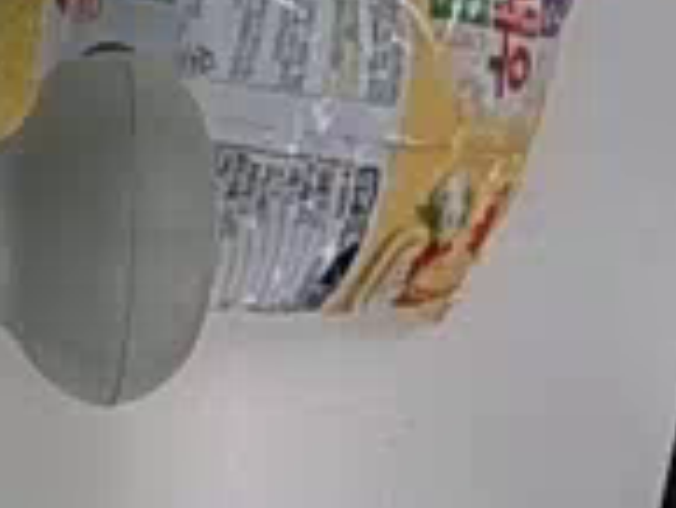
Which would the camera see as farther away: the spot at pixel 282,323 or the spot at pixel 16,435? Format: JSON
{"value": "spot at pixel 282,323"}

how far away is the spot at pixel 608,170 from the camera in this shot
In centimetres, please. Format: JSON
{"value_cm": 51.5}

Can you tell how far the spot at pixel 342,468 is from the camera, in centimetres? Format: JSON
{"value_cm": 45.2}

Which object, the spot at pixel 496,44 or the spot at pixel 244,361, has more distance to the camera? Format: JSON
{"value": "spot at pixel 244,361"}

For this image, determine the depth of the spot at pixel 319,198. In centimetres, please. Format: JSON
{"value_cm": 31.6}

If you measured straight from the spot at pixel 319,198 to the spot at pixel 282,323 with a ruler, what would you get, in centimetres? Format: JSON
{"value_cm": 10.7}

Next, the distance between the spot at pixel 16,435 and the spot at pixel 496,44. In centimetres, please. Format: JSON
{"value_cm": 21.3}

